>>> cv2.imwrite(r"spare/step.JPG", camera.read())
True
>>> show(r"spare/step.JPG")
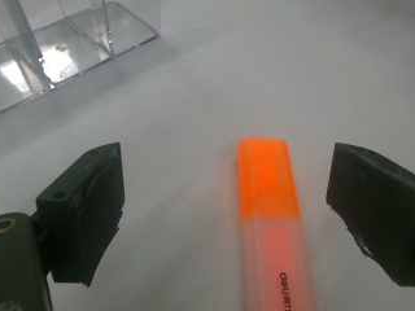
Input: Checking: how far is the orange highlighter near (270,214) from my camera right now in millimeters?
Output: 115
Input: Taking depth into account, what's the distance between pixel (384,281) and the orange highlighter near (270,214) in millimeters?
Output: 58
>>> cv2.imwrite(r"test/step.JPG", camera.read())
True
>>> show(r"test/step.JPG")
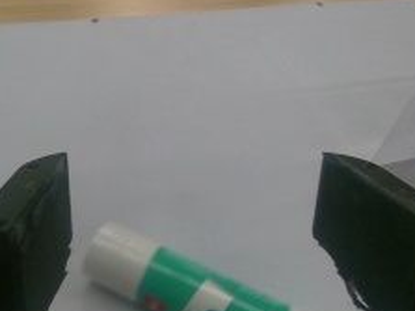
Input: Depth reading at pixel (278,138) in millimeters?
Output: 256
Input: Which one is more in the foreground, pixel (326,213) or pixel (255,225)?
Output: pixel (326,213)
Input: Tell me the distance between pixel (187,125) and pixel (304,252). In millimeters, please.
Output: 102
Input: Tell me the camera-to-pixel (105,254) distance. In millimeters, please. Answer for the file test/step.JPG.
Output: 160
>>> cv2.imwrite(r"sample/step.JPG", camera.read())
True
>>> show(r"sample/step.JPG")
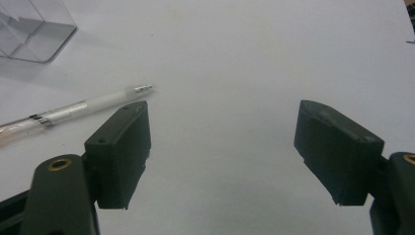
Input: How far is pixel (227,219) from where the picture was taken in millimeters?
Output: 136
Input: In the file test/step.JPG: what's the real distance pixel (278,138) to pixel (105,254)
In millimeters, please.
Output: 137
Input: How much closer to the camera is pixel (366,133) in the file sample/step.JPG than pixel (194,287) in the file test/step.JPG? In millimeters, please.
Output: 83
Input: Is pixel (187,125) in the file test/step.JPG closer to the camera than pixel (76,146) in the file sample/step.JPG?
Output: No
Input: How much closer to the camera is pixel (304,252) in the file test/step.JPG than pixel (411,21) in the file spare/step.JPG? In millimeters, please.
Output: 51
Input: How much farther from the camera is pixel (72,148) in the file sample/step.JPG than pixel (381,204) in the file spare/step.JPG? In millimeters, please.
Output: 89
